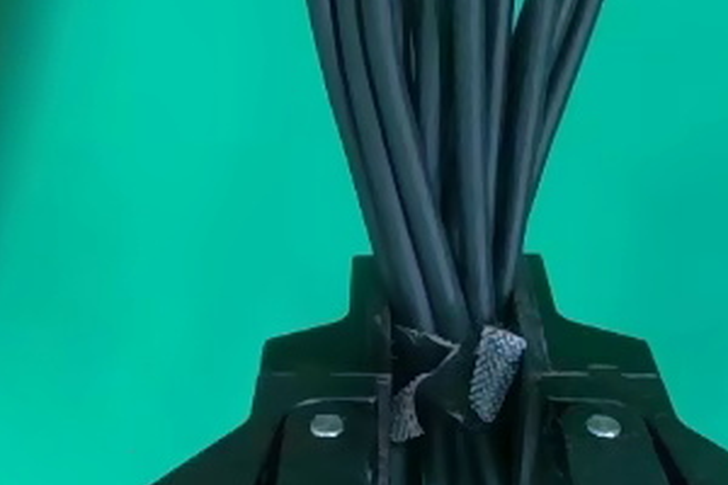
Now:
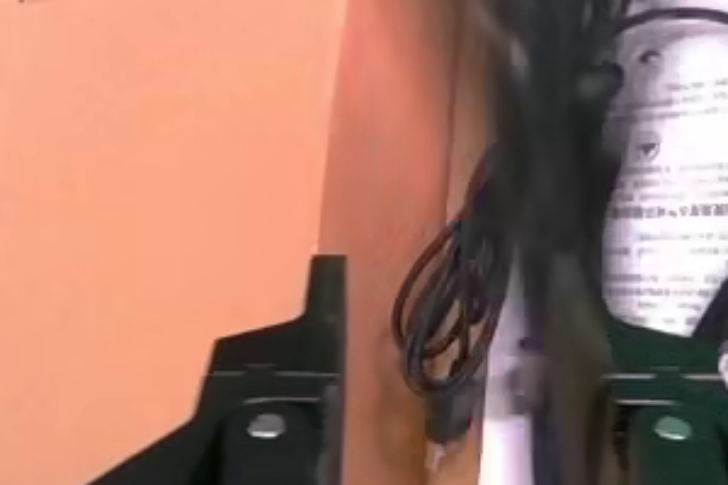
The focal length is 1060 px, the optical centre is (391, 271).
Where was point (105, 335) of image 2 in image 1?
out of view
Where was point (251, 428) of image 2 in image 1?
on the gripper
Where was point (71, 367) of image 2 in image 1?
out of view
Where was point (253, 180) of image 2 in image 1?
out of view
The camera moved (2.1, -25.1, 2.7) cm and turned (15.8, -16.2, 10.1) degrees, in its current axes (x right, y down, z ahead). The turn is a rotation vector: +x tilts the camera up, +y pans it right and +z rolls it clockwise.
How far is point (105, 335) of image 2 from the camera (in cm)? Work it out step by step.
In image 1: out of view, so can't triangulate
Estimated depth ≈ 35.9 cm
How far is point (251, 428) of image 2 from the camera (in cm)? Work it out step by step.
In image 1: it moves with the camera, so can't triangulate
Estimated depth ≈ 12.1 cm
